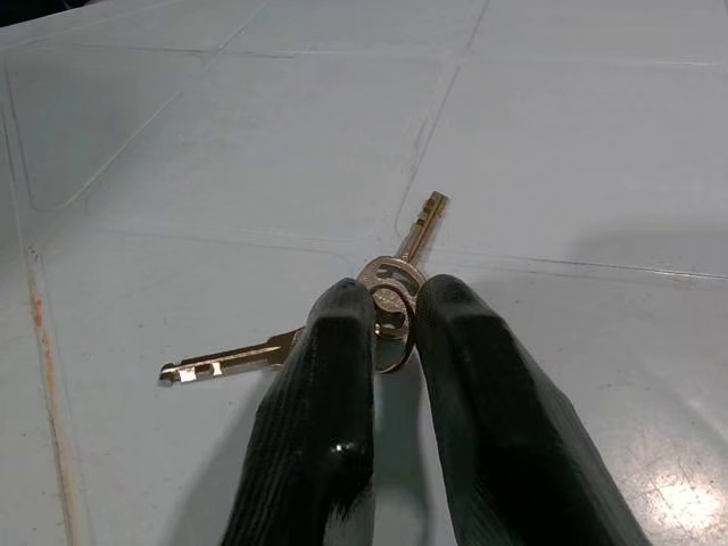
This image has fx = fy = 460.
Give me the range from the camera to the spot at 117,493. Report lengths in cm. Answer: I'd say 10.1 centimetres.
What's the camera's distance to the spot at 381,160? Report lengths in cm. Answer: 16.3 centimetres or so.
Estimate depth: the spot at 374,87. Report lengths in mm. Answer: Depth: 192 millimetres.
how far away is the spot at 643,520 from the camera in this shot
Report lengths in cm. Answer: The camera is 9.1 centimetres from the spot at 643,520.
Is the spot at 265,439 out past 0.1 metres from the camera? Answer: no
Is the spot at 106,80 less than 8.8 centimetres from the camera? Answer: no
